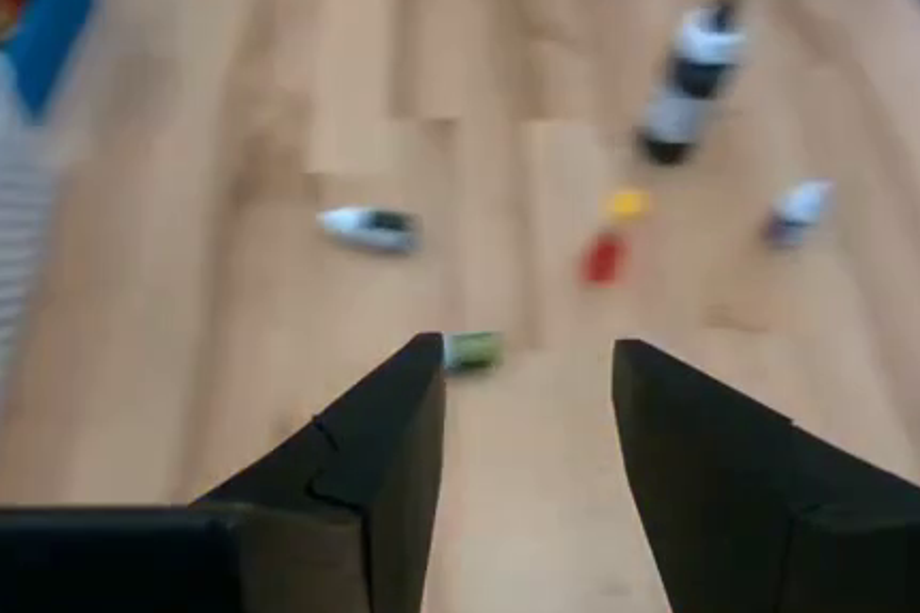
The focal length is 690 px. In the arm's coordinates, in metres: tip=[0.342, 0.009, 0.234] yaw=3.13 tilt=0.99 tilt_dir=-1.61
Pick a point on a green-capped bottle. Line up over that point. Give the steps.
Green-capped bottle: pixel (468, 353)
Spot straight below the gripper: (470, 607)
Gap right in the image ≈ -0.001 m
Gap up in the image ≈ 0.106 m
Image right, in the arm's axes = (cos(yaw), sin(yaw)) = (cos(3.13), sin(3.13)) = (-1.000, 0.012)
Image up, in the arm's axes = (-sin(yaw), cos(yaw)) = (-0.012, -1.000)
Move = gap right · image right + gap up · image up = -0.001 · (-1.000, 0.012) + 0.106 · (-0.012, -1.000) = (0.000, -0.106) m
New position = tip + move = (0.342, 0.009) + (0.000, -0.106) = (0.342, -0.097) m
Length of the move = √(0.000² + (-0.106)²) = 0.106 m
Lined up before the move (within 0.02 m)? 0.106 ≥ 0.02, so no
